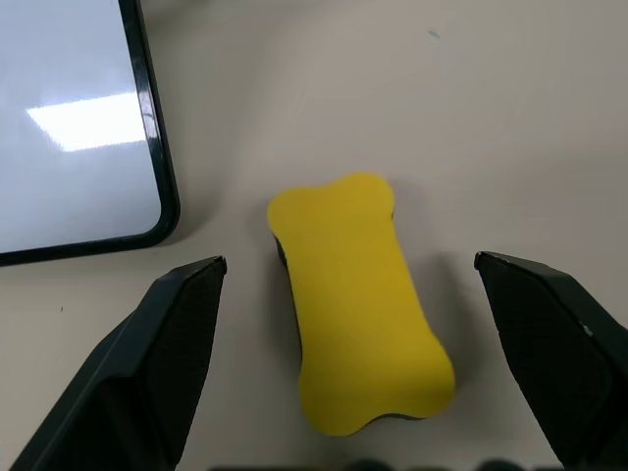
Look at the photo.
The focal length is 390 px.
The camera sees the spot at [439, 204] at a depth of 0.119 meters.
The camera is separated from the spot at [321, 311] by 0.096 meters.
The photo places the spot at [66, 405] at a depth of 0.055 meters.
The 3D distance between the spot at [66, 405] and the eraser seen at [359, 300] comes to 0.064 meters.
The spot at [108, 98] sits 0.103 meters from the camera.
